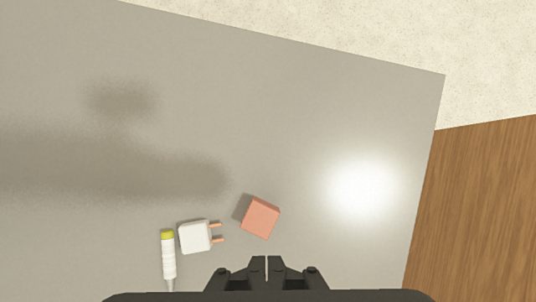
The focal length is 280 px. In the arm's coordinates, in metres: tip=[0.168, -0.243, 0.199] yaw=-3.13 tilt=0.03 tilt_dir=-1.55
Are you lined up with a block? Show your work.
Block: at (260, 218)
Where the gripper would land: (266, 213)
Error right in the picture ≈ -0.008 m
Error up in the picture ≈ -0.006 m
Picture right, in the arm's axes = (cos(yaw), sin(yaw)) = (cos(-3.13), sin(-3.13)) = (-1.000, -0.012)
Picture up, in the arm's axes = (-sin(yaw), cos(yaw)) = (0.012, -1.000)
Move = error right × picture right + error up × picture up = -0.008 × (-1.000, -0.012) + (-0.006) × (0.012, -1.000) = (0.008, 0.006) m
Target = tip + move = (0.168, -0.243) + (0.008, 0.006) = (0.176, -0.237) m
Length of the move = √(0.008² + 0.006²) = 0.010 m
Lined up (within 0.02 m)? 0.010 < 0.02, so yes
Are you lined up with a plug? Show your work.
Plug: at (197, 236)
Where the gripper would land: (266, 213)
Error right in the picture ≈ -0.084 m
Error up in the picture ≈ -0.030 m
Picture right, in the arm's axes = (cos(yaw), sin(yaw)) = (cos(-3.13), sin(-3.13)) = (-1.000, -0.012)
Picture up, in the arm's axes = (-sin(yaw), cos(yaw)) = (0.012, -1.000)
Move = error right × picture right + error up × picture up = -0.084 × (-1.000, -0.012) + (-0.030) × (0.012, -1.000) = (0.084, 0.031) m
Target = tip + move = (0.168, -0.243) + (0.084, 0.031) = (0.252, -0.212) m
Length of the move = √(0.084² + 0.031²) = 0.090 m
Lined up (within 0.02 m)? 0.090 ≥ 0.02, so no
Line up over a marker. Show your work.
Marker: at (168, 258)
Where the gripper would land: (266, 213)
Error right in the picture ≈ -0.121 m
Error up in the picture ≈ -0.058 m
Picture right, in the arm's axes = (cos(yaw), sin(yaw)) = (cos(-3.13), sin(-3.13)) = (-1.000, -0.012)
Picture up, in the arm's axes = (-sin(yaw), cos(yaw)) = (0.012, -1.000)
Move = error right × picture right + error up × picture up = -0.121 × (-1.000, -0.012) + (-0.058) × (0.012, -1.000) = (0.120, 0.059) m
Target = tip + move = (0.168, -0.243) + (0.120, 0.059) = (0.288, -0.184) m
Length of the move = √(0.120² + 0.059²) = 0.134 m
Lined up before moving (within 0.02 m)? 0.134 ≥ 0.02, so no
